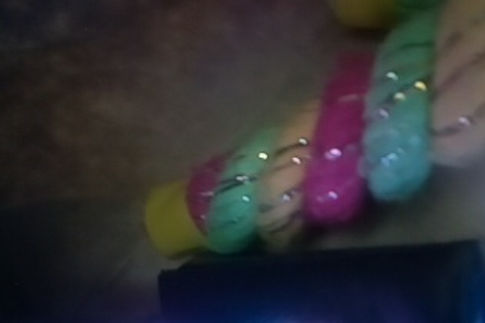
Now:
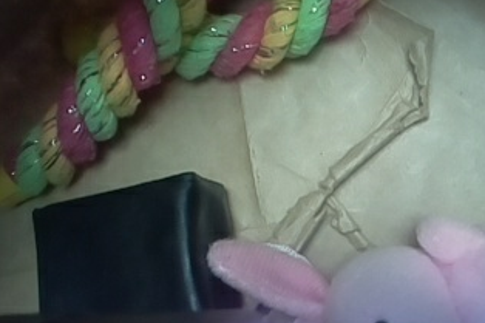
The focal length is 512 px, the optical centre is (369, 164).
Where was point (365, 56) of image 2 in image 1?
out of view
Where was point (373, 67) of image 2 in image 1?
out of view
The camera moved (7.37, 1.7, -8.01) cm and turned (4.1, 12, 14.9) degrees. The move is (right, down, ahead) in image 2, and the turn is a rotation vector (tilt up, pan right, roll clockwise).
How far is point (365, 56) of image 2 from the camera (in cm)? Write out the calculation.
In image 1: out of view, so can't triangulate
Estimated depth ≈ 17.0 cm
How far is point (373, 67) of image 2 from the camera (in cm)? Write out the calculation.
In image 1: out of view, so can't triangulate
Estimated depth ≈ 17.0 cm
